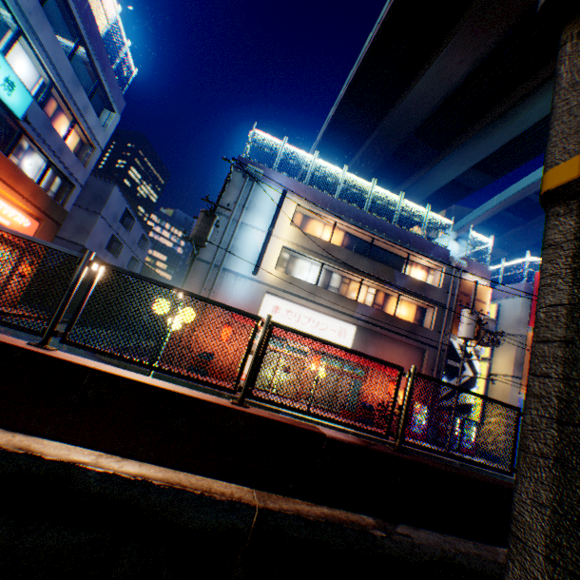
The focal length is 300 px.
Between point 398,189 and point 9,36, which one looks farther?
point 398,189

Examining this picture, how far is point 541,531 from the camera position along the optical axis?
277 centimetres

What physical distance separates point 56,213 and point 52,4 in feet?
34.2

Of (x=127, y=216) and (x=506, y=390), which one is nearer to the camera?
(x=506, y=390)

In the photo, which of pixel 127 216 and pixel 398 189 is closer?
pixel 127 216

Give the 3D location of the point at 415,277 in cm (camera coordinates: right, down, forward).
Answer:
(902, -93, 2157)

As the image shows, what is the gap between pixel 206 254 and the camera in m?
17.2

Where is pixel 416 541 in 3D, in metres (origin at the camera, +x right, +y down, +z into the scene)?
(1.51, 2.99, 3.60)

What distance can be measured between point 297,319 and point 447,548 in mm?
14603

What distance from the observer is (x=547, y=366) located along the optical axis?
3219mm

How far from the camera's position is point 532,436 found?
10.2ft

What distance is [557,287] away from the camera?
340 centimetres

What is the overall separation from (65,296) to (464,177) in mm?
36919

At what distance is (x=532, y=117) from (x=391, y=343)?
66.2ft

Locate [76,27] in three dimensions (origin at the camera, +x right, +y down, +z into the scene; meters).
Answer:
(-10.76, -13.28, 15.49)

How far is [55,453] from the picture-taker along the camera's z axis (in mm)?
3004

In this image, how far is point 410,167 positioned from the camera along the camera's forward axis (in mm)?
33168

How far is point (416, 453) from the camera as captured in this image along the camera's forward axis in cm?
1351

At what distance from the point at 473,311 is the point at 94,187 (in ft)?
98.1

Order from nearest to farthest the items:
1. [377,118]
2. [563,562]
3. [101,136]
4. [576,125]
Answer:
1. [563,562]
2. [576,125]
3. [101,136]
4. [377,118]

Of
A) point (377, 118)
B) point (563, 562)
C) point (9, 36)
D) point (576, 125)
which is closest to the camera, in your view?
point (563, 562)

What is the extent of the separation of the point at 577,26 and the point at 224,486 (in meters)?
7.81

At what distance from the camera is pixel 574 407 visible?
9.38 feet
